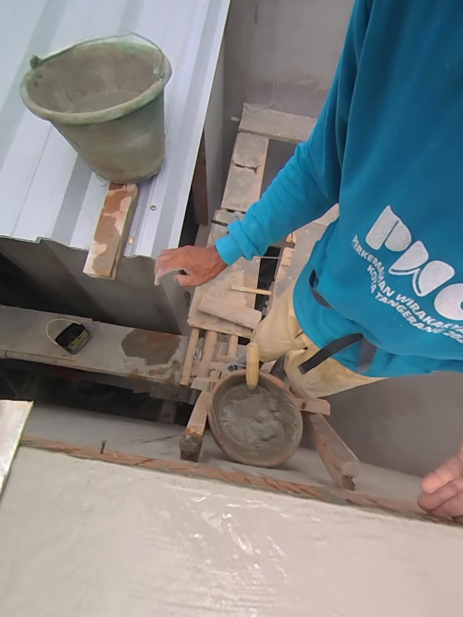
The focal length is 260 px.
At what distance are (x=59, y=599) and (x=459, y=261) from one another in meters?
0.44

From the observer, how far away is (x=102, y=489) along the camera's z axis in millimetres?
268

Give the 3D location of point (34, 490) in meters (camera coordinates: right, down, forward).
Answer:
(-0.201, 0.186, 0.264)

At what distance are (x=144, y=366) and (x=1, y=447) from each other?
1570mm

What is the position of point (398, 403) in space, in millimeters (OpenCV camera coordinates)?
(816, 464, 1265)

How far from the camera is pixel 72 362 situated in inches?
66.90

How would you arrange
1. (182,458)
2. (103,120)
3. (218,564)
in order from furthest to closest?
(182,458)
(103,120)
(218,564)

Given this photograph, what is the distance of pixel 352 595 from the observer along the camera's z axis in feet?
0.81

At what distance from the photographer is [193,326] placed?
1.85m

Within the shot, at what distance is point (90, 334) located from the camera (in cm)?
182.5

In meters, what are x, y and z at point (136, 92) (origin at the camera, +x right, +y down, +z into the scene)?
(-0.222, -0.506, 0.605)

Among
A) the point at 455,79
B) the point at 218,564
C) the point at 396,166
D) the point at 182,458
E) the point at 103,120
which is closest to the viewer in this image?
the point at 455,79

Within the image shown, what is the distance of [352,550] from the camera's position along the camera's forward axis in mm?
262

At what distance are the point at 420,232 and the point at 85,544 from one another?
412 mm

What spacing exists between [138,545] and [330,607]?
0.626 ft

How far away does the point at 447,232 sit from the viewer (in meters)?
0.18

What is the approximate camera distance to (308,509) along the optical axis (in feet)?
0.89

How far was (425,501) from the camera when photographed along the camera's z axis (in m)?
0.32

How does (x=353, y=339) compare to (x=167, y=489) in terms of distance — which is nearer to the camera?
(x=167, y=489)

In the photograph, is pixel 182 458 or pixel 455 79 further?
pixel 182 458

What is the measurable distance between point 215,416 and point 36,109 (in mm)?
712

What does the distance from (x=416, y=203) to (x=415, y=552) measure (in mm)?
334

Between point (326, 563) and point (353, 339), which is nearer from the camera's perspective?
point (326, 563)
